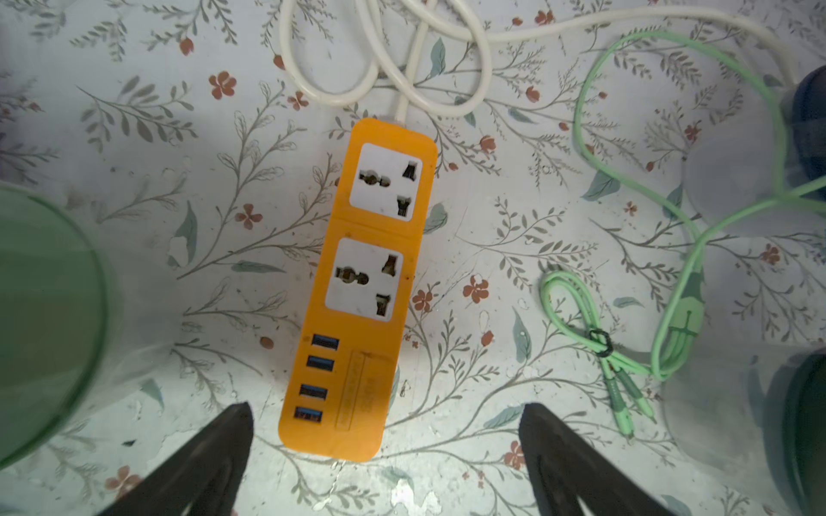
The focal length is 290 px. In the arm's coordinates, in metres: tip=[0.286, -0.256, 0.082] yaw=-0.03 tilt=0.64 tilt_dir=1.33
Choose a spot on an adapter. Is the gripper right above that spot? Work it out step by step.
Adapter: at (337, 400)
Going straight down, the gripper lands at: (379, 385)
Offset right in the picture: about -0.020 m
Offset up in the picture: about -0.005 m
Picture right, in the arm's axes = (cos(yaw), sin(yaw)) = (cos(-0.03), sin(-0.03)) = (1.000, -0.030)
Picture up, in the arm's axes = (-sin(yaw), cos(yaw)) = (0.030, 1.000)
Move = offset right * picture right + offset up * picture up = -0.020 * (1.000, -0.030) + (-0.005) * (0.030, 1.000) = (-0.020, -0.004) m
Target = tip + move = (0.286, -0.256) + (-0.020, -0.004) = (0.266, -0.260) m
Distance to move = sqrt((-0.020)^2 + (-0.004)^2) = 0.02040 m
Lined up (within 0.02 m)? 0.02040 >= 0.02, so no
